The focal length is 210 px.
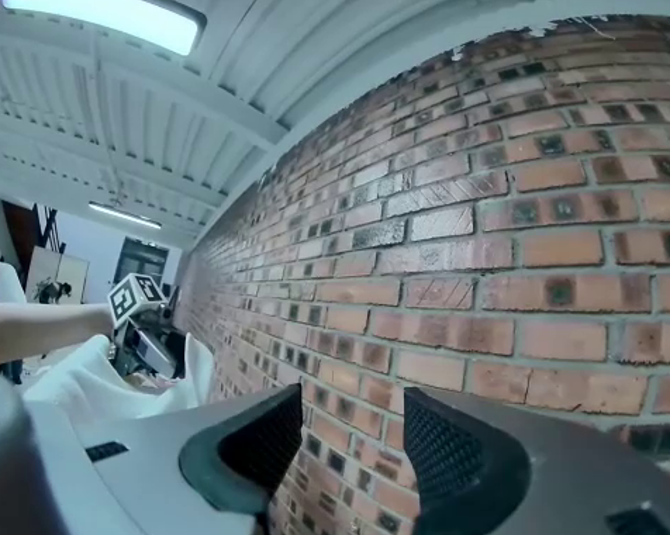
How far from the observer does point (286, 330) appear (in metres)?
0.59

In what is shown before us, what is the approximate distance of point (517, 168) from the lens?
26.2cm

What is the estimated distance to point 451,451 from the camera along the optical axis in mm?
51

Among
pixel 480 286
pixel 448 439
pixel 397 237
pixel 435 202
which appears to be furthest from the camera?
pixel 397 237

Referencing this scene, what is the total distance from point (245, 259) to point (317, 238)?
0.58 metres

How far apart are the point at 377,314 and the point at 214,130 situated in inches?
78.01

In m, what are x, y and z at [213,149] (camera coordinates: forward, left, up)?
(1.737, 1.140, 1.107)

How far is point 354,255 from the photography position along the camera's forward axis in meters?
0.48

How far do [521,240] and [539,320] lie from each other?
11.5cm

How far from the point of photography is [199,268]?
233.4 centimetres

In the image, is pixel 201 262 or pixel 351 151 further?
pixel 201 262

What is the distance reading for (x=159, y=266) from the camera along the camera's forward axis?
14.951 feet

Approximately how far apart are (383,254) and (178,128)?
2.16 meters

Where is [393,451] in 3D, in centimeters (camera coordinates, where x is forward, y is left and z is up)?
(27.0, -9.3, -30.4)

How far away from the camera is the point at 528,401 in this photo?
0.562 feet

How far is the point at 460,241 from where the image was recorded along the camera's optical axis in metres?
0.31

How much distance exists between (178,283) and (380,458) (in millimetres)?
4973

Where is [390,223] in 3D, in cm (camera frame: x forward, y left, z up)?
(42.6, -11.4, 9.3)

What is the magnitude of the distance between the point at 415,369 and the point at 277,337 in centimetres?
44.0

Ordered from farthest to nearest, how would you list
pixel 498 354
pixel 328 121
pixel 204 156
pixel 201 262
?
1. pixel 201 262
2. pixel 204 156
3. pixel 328 121
4. pixel 498 354

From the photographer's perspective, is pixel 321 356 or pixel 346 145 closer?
pixel 321 356

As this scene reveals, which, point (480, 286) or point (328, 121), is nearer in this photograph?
point (480, 286)

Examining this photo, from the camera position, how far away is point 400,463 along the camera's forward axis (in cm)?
25.2
